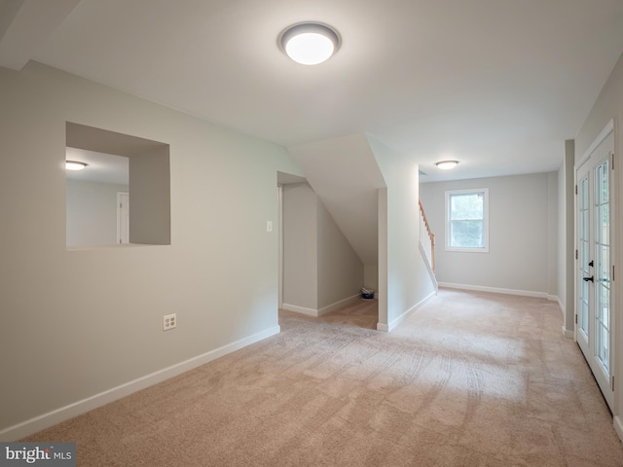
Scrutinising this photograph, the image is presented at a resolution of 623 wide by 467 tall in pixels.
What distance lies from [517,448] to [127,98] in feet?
11.5

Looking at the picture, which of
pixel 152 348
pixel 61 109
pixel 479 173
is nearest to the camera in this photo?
pixel 61 109

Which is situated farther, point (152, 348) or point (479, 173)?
point (479, 173)

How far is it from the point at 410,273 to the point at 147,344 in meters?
3.60

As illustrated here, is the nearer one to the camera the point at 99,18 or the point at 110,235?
the point at 99,18

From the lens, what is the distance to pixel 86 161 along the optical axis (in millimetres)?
4574

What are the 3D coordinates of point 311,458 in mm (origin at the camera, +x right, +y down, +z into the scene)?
(-3, 1234, 1796)

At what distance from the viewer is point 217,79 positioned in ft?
7.49

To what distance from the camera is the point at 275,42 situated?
1.83 metres

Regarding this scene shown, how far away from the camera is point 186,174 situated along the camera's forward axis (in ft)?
9.61

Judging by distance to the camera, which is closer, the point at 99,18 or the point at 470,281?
the point at 99,18

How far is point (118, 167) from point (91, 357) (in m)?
3.63

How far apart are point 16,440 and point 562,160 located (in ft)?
22.0

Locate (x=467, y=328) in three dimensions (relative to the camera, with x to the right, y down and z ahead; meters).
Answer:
(1.98, 1.21, 4.16)

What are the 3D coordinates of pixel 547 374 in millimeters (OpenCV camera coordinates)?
(2036, 1213, 2828)

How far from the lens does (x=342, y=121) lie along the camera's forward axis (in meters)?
3.14

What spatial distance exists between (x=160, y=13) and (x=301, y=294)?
397cm

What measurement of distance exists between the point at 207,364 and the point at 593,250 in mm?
3572

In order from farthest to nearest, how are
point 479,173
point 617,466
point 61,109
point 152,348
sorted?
point 479,173, point 152,348, point 61,109, point 617,466

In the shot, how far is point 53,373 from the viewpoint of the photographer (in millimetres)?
2145

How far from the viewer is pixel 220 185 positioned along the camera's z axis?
10.6 feet

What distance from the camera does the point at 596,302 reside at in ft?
9.08

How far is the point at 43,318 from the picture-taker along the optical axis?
2.10 meters
